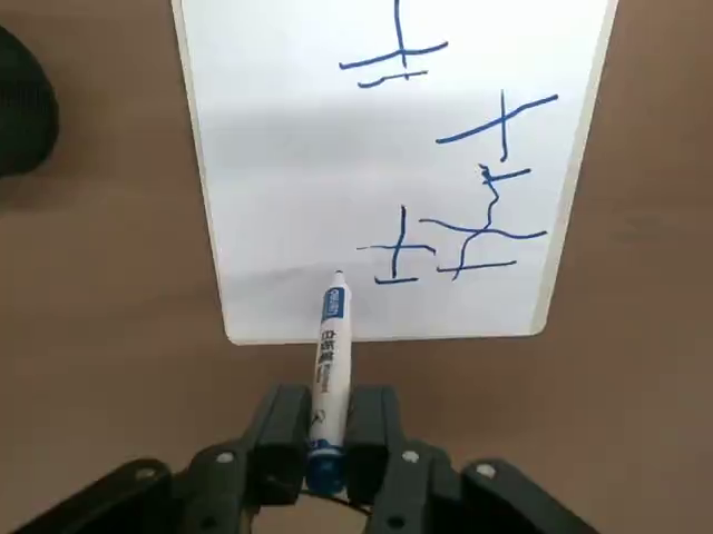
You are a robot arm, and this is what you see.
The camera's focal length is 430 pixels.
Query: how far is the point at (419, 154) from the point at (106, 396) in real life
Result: About 11in.
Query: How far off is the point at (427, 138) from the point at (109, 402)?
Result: I'd say 11in.
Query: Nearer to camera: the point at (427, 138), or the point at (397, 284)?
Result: The point at (427, 138), I think.
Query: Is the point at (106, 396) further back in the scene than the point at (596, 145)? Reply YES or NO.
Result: YES
